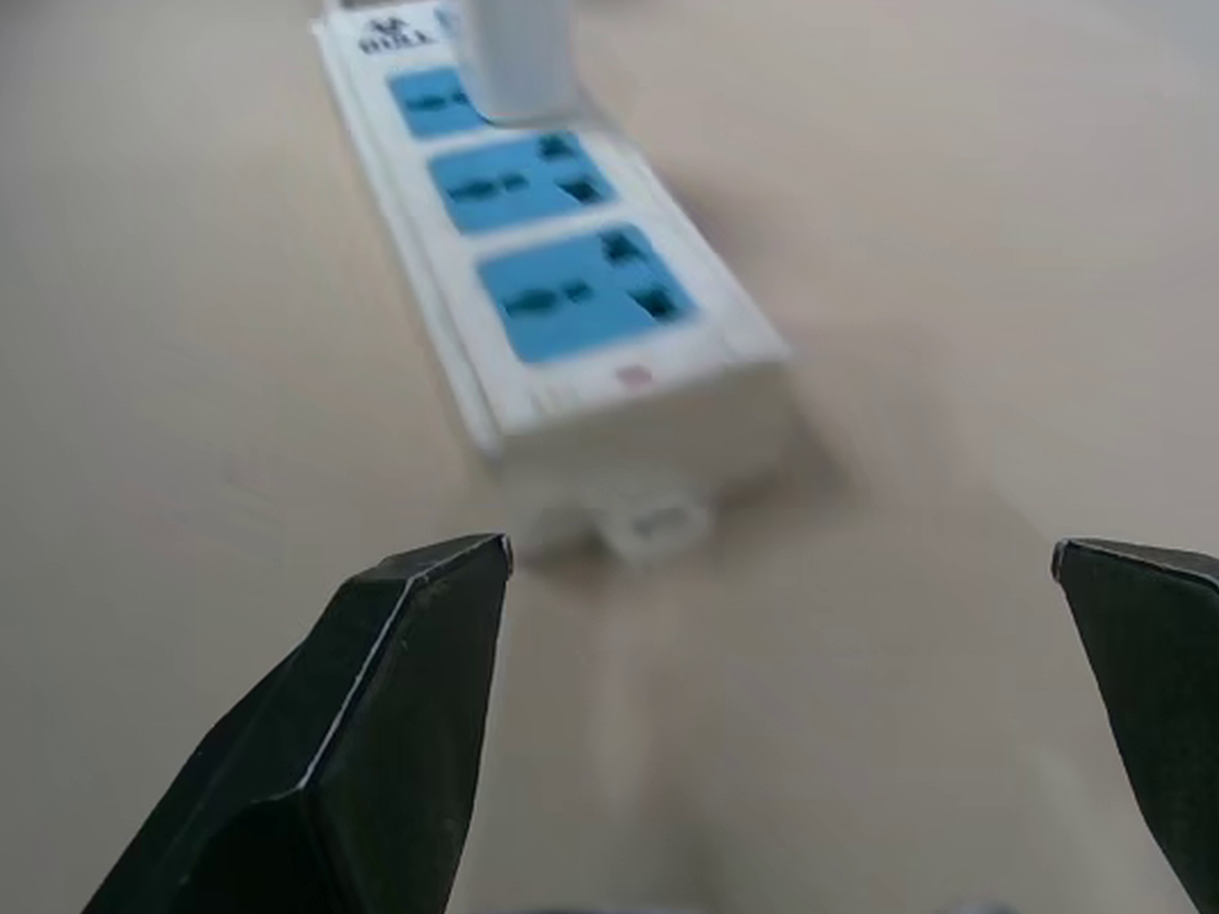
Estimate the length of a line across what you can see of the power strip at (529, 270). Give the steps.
Physical size ≈ 5.8 cm
Endpoints: (423, 313), (679, 210)
Size in pixels = √((679 - 423)² + (313 - 210)²) = 276 px
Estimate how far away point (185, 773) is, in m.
0.061
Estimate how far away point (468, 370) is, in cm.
16.0
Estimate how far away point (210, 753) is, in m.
0.061
